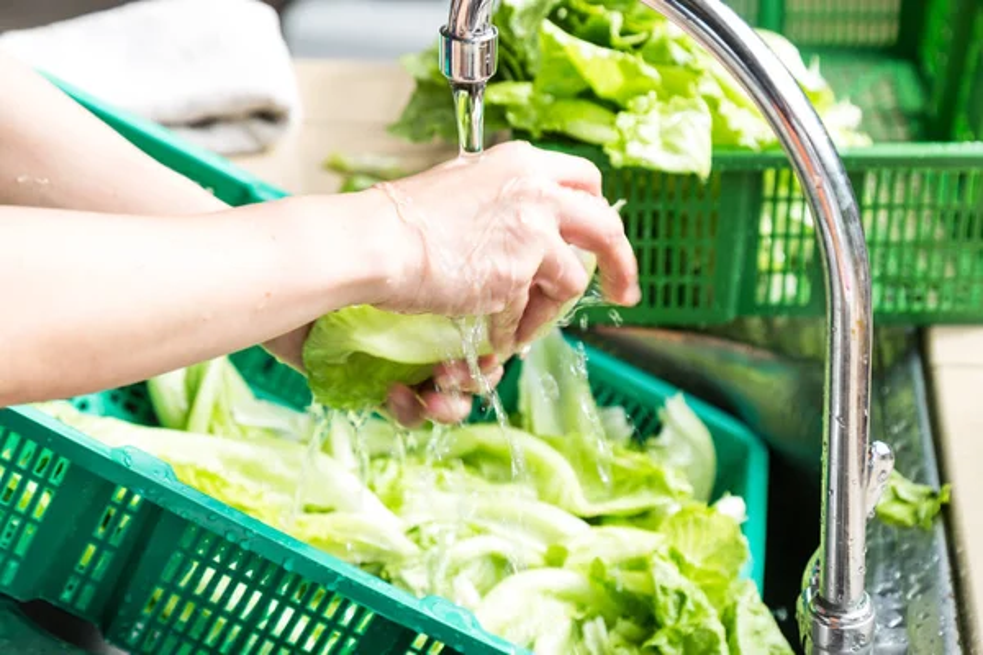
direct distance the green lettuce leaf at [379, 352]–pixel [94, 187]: 17 cm.
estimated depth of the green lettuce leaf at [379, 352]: 111 cm.
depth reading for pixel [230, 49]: 159 cm.
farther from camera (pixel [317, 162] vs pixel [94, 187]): Pixel [317, 162].
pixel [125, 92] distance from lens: 155 cm.
